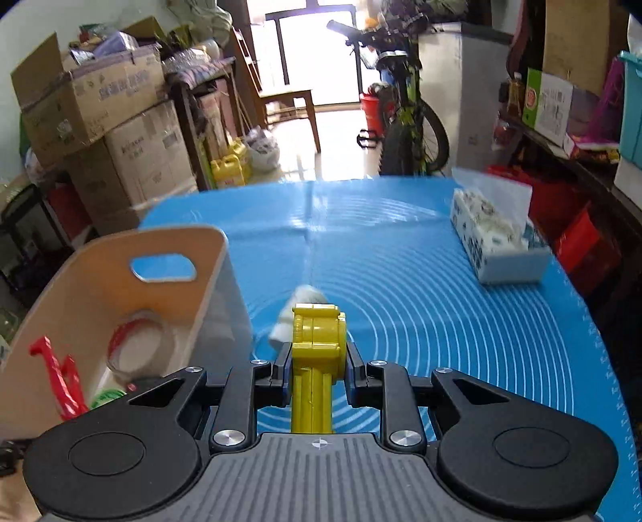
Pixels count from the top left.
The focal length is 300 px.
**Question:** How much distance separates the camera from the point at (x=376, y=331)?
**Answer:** 28.1 cm

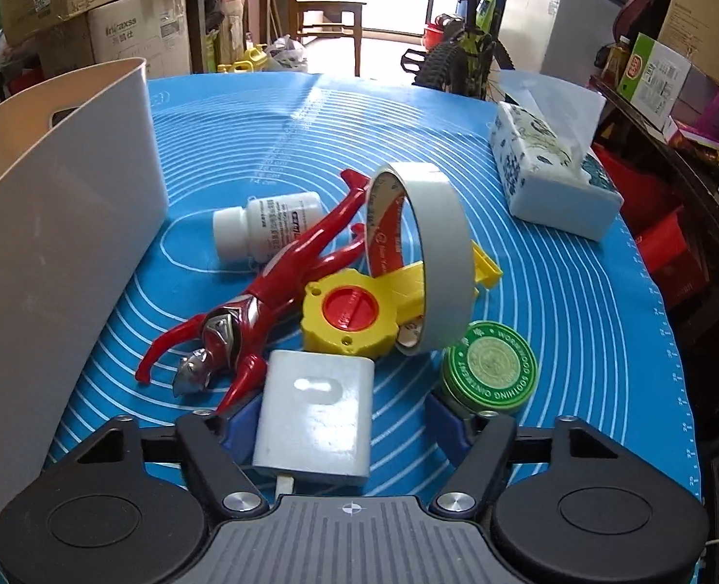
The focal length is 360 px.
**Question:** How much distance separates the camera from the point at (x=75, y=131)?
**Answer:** 10.8 cm

